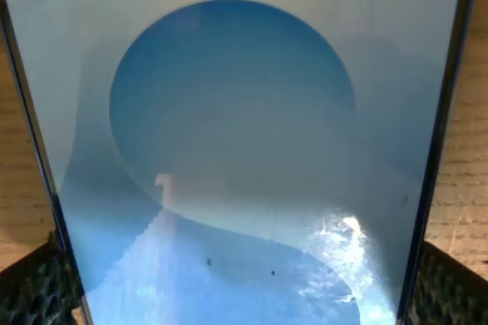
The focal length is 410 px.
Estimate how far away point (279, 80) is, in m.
0.076
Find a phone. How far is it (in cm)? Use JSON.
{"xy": [235, 25], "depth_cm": 7.3}
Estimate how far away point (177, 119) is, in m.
0.080
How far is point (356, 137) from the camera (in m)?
0.080
